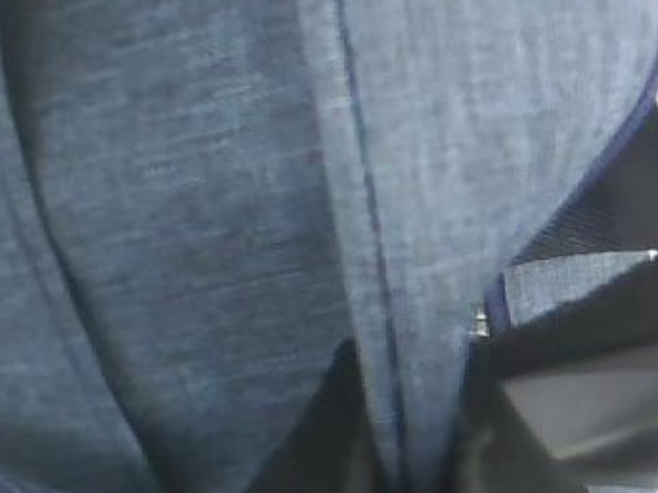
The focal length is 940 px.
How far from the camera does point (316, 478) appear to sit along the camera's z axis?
8.6 centimetres

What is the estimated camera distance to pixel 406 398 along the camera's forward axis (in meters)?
0.092

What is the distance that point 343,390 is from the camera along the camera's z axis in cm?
10.5

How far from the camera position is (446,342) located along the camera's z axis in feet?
0.307

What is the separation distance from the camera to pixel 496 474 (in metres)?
0.086

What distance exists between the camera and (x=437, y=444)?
3.60 inches
